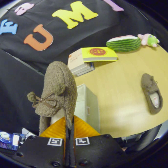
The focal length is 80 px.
- I want to know how far the wooden desk seen at (120, 92) is from the camera. Roughly is fine.
- Around 436 mm
- Depth to the point at (52, 53), please. Roughly is fine.
- Around 807 mm
- how much farther is the point at (68, 54) compared to the point at (92, 59)
Roughly is fine.
- Around 286 mm
- distance from camera to the point at (35, 67)? Roughly is fine.
- Around 961 mm
